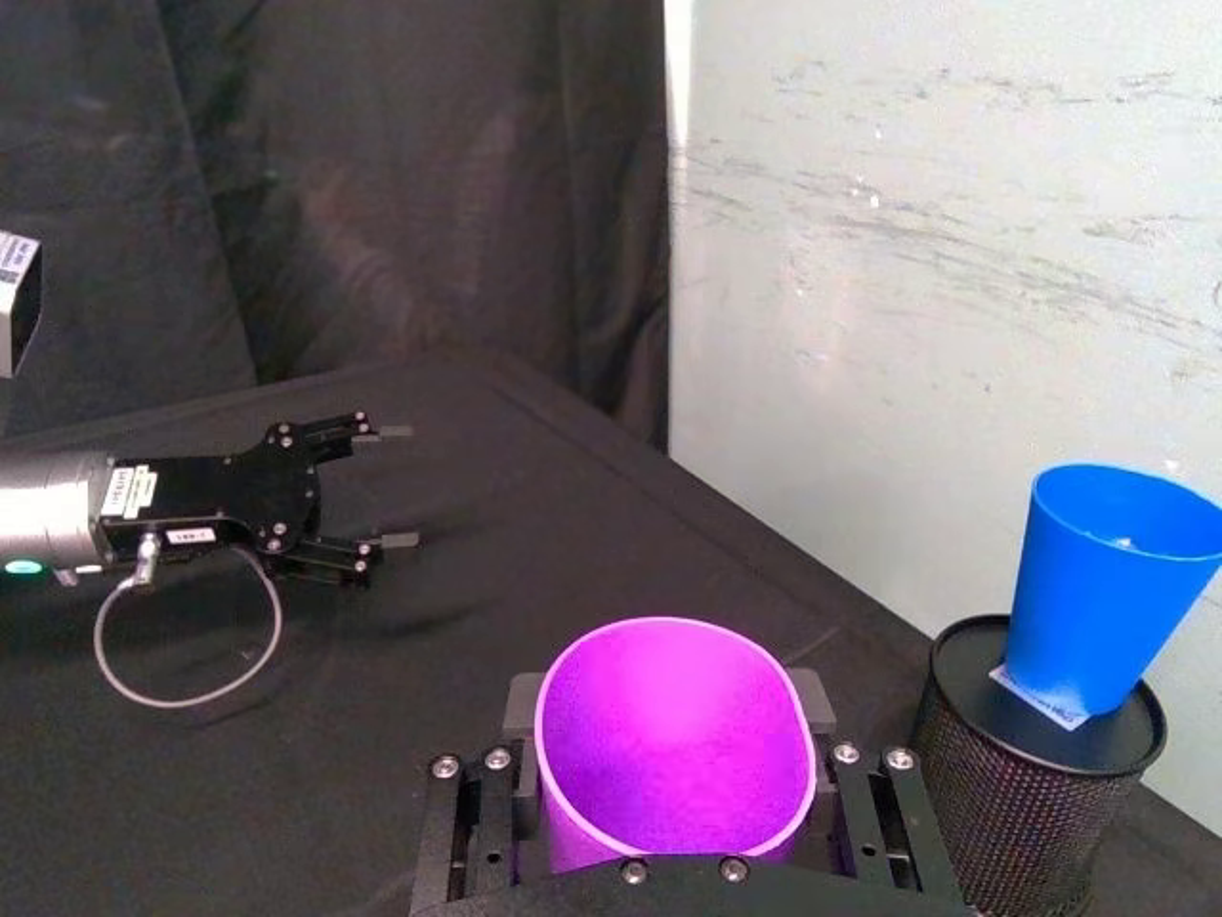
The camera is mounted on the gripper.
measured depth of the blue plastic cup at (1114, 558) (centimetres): 24.2
